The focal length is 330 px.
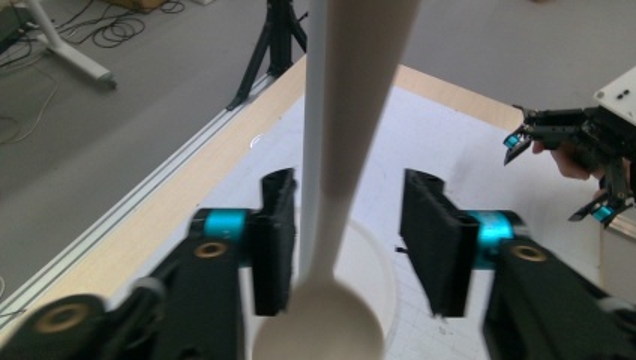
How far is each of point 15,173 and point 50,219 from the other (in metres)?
0.274

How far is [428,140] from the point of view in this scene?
542 millimetres

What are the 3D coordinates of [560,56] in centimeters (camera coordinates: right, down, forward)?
(133.4, -68.3, 177.9)

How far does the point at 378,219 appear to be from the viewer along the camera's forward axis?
446 millimetres

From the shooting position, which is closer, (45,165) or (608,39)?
(45,165)

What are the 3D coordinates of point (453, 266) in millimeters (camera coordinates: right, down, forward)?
(33, 21, 79)

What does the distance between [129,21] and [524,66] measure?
2134 mm

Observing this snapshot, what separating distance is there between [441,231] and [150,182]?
4.182ft

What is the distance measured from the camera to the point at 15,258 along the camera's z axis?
99.2 centimetres

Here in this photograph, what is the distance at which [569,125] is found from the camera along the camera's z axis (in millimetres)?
379

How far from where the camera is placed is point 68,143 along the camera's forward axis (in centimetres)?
126.1

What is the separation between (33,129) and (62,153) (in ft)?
0.640

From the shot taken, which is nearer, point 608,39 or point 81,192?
point 81,192

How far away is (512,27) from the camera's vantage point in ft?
6.329

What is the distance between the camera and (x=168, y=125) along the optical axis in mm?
1355

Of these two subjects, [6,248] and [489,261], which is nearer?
[489,261]

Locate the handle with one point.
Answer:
[353,135]

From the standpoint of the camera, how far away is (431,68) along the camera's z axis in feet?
5.318
